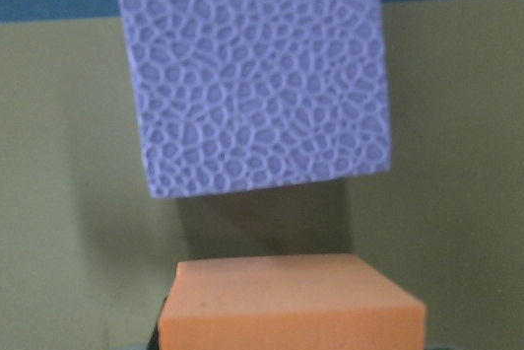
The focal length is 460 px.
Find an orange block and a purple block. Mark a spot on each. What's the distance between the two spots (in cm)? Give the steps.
Orange block: at (289, 334), depth: about 10.6 cm
Purple block: at (253, 79), depth: about 10.4 cm
Difference in the image plane: about 5.9 cm
Depth difference = 10.6 - 10.4 = 0.2 cm
Distance = sqrt(difference in the image plane^2 + depth difference^2) = sqrt(5.9^2 + 0.2^2) = 5.9 cm
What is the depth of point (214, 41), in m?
0.10
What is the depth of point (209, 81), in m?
0.10
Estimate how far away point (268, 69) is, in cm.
10.4
